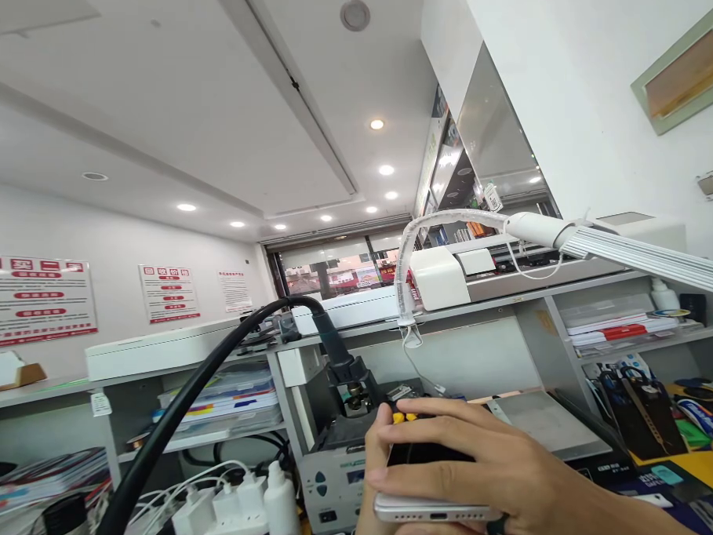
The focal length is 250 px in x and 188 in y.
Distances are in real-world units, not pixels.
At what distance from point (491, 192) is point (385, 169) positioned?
1.964m

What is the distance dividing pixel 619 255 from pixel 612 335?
1.269 feet

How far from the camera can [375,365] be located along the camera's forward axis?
0.675 meters

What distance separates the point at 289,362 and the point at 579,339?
1.777ft

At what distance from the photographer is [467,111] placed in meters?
0.967

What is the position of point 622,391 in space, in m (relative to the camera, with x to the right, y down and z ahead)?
(0.433, 0.273, 0.337)

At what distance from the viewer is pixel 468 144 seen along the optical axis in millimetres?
1063

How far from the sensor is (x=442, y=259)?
45.9cm

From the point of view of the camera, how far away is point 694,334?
362 mm

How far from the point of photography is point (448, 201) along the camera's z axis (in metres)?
1.850

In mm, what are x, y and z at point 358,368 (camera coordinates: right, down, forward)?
(6, 238, 461)

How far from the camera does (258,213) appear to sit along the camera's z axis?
3.751m

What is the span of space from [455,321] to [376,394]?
0.289m

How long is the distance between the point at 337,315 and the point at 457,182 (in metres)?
1.531

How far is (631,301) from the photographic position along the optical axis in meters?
0.399

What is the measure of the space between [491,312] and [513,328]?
78 millimetres

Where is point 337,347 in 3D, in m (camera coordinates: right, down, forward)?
(-0.029, 0.187, 0.466)

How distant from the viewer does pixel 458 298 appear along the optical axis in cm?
43.7
